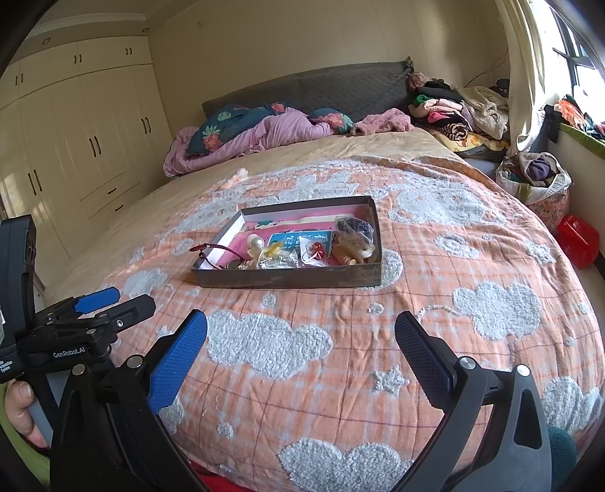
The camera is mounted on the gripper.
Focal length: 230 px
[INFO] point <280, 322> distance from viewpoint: 0.29 m
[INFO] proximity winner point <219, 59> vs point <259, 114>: point <259, 114>
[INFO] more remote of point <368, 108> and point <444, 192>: point <368, 108>
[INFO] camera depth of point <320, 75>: 1.69 m
